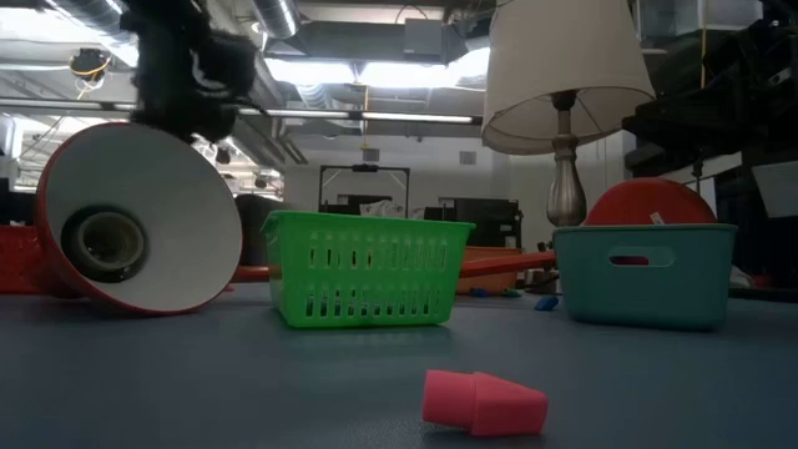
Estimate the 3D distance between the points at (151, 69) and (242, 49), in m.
0.12
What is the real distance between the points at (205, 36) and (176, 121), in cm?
13.3
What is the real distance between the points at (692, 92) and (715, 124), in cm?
3.5
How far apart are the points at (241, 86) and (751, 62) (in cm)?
56.7
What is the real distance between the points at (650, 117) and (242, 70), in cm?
47.7
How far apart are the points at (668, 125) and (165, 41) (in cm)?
54.8
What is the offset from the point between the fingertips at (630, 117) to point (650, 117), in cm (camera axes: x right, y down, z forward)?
0.7, 0.6, -2.1
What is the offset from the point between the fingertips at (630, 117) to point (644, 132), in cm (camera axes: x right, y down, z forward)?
2.0, 1.2, 1.0
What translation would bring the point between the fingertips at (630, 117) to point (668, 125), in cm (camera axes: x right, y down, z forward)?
2.3, 1.3, -2.2
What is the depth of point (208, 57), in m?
0.51
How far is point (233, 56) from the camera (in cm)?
52.4
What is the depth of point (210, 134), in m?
0.55
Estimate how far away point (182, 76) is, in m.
0.49
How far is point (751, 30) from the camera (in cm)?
37.2
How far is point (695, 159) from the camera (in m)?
0.44
